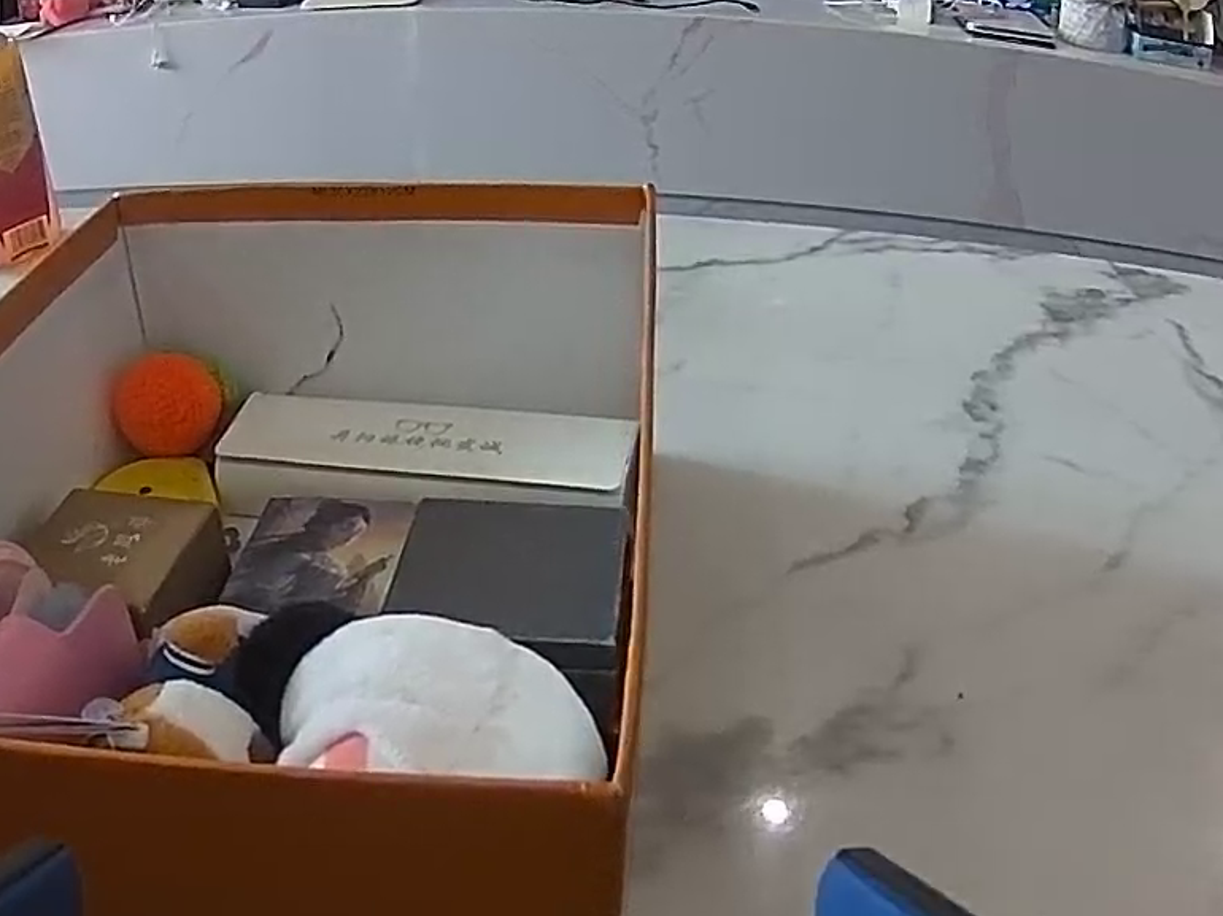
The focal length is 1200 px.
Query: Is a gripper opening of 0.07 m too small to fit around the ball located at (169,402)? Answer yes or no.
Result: No
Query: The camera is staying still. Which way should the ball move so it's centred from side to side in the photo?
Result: Right
